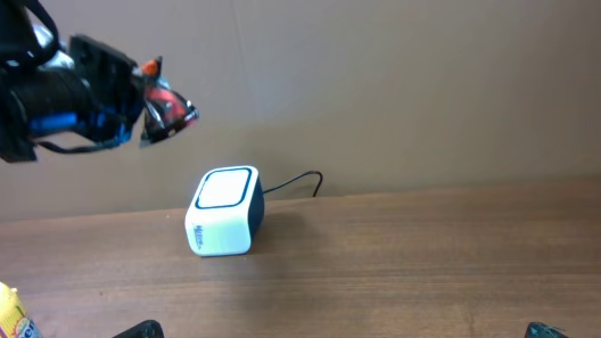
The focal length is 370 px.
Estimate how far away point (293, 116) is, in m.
0.609
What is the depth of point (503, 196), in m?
0.565
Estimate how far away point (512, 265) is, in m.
0.410
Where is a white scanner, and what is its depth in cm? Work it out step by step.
Pixel: (223, 213)
Edges: (188, 210), (263, 210)
Span in pixels = 263 − 188 = 75 px
True span ≈ 10.1 cm
Distance from the camera = focal length × true span ÷ span in pixels = 370 × 10.1 ÷ 75 = 49.8 cm
